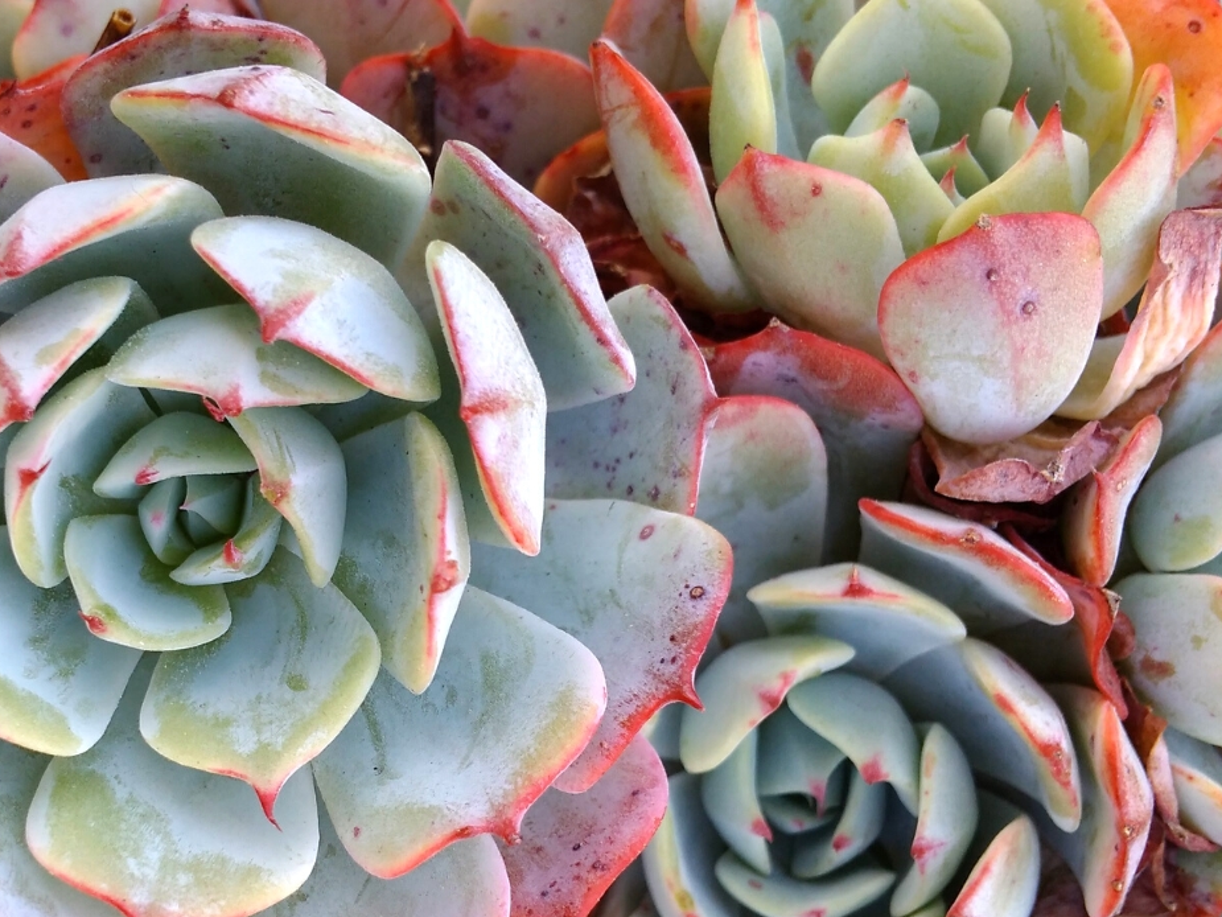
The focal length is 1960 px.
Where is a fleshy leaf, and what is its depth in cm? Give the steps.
Location: (282, 151)
Edges: (126, 91), (422, 206)
Size in the image = sqrt((422 - 126)^2 + (206 - 91)^2) = 318 px
True size: about 2.9 cm
Depth = focal length * true size / size in the image = 1960 * 2.9 / 318 = 17.9 cm
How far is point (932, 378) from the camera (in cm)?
20.5
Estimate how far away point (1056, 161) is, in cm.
20.0
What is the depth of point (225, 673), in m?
0.197
